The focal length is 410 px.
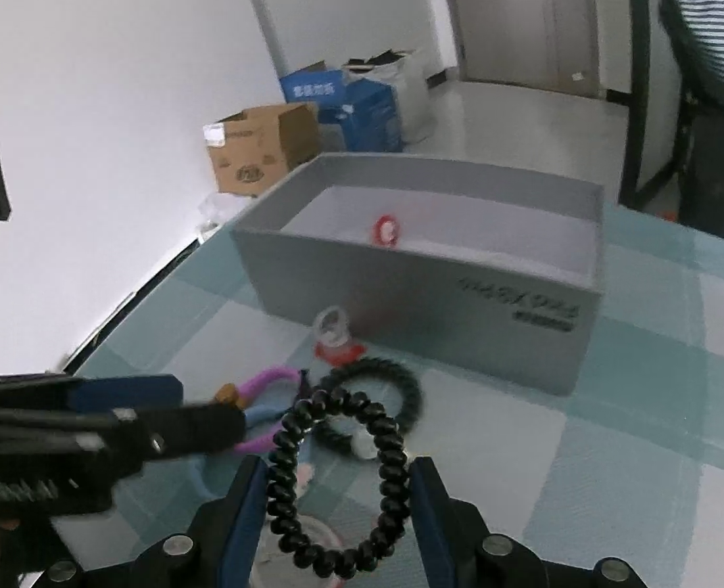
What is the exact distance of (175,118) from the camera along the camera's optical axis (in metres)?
0.951

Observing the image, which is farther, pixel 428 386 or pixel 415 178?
pixel 415 178

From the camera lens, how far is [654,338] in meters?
0.178

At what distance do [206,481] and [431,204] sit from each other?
0.665 feet

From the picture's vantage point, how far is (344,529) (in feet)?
0.452

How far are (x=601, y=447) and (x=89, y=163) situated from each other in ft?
3.528

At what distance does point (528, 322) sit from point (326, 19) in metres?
1.618

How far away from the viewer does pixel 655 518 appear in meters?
0.111

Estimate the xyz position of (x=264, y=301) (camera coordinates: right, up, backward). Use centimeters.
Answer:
(-5.8, -0.4, -23.8)

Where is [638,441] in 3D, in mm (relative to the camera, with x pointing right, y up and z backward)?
(122, -58, -139)

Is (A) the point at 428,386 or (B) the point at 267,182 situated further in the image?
(B) the point at 267,182

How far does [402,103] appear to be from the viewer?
1.351 m

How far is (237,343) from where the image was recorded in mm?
230

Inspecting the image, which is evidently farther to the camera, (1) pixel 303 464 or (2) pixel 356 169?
(2) pixel 356 169

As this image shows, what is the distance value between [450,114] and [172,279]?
1.719 meters

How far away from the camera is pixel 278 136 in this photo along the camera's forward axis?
35.53 inches

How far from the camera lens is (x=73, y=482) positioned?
71 millimetres

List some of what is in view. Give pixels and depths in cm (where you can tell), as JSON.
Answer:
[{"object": "black coil bracelet", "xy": [338, 477]}, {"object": "checked worktop", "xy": [625, 464], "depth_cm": 13.3}]
